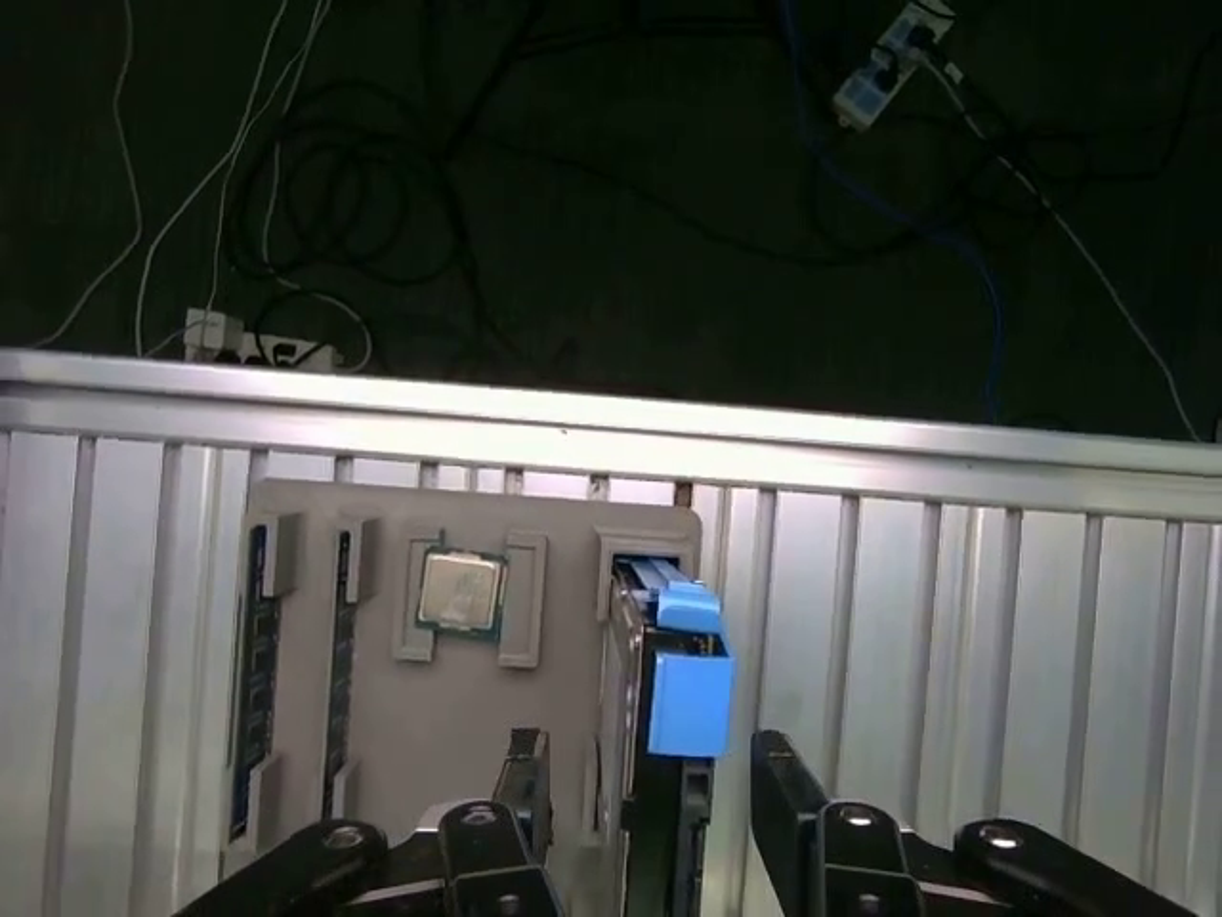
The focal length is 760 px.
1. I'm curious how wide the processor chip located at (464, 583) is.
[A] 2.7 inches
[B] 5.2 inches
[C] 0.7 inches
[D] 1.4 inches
D
